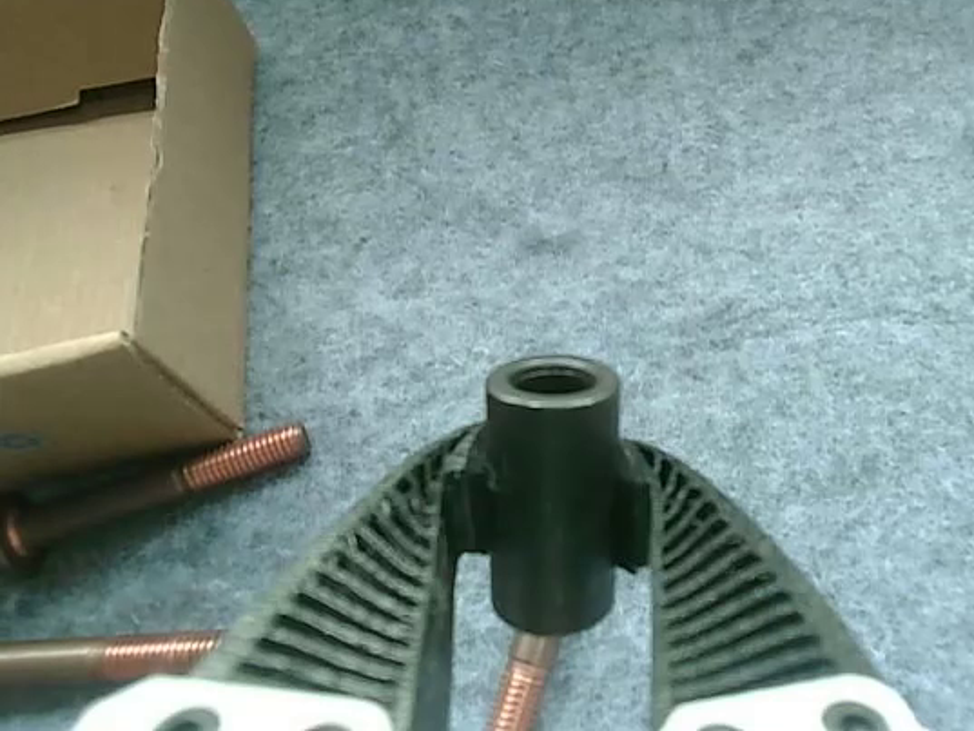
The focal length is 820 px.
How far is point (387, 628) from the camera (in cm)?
8.4
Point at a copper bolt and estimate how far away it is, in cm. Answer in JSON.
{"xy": [534, 653], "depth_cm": 16.8}
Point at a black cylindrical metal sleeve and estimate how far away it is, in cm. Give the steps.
Pixel: (537, 557)
Edges: (494, 495), (613, 495)
Size in pixels = 613 - 494 = 119 px
Actual size: about 1.7 cm
Depth = focal length * actual size / size in pixels = 820 * 1.7 / 119 = 11.7 cm
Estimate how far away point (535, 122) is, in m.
0.254
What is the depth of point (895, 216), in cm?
22.7
